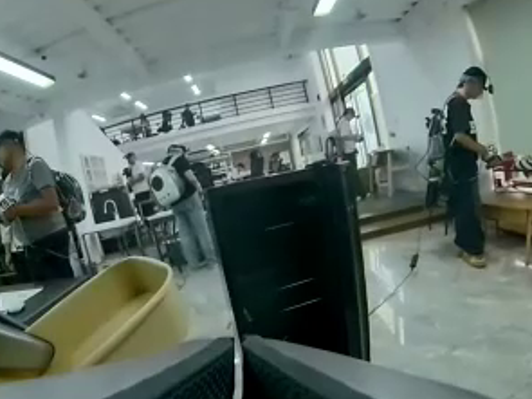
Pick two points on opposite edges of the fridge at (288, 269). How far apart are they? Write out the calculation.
True size ~ 43.1 cm
Edges: (225, 280), (361, 258)
Size in the image = sqrt((361 - 225)**2 + (280 - 258)**2) = 138 px
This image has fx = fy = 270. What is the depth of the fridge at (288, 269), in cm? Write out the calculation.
Distance from the camera = focal length * true size / size in the image = 270 * 43.1 / 138 = 84.3 cm
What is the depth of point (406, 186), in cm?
391.8
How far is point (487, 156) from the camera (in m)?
1.611
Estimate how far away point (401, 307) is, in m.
1.622
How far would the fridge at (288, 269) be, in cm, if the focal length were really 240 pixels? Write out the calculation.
Distance from the camera = focal length * true size / size in the image = 240 * 43.1 / 138 = 75.0 cm
